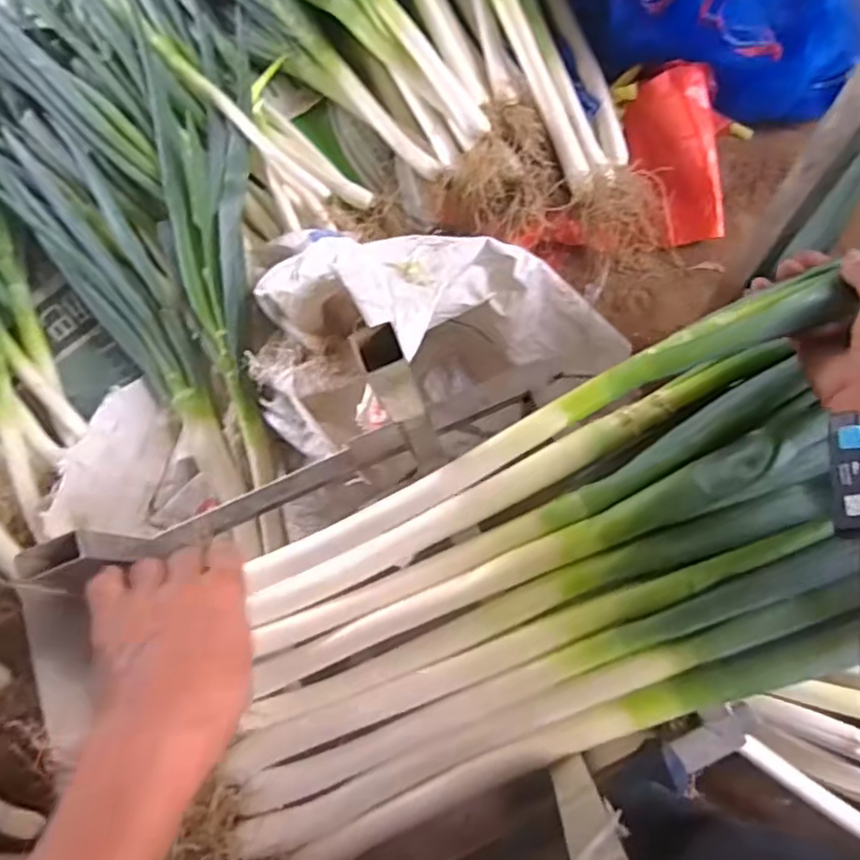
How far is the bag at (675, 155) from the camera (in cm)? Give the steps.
Edges: (666, 66), (705, 242)
True span ≈ 24.3 cm
Span in pixels = √((705 − 666)² + (242 − 66)²) = 180 px
Focal length ≈ 630 px
Distance = focal length × true span ÷ span in pixels = 630 × 24.3 ÷ 180 = 85.0 cm
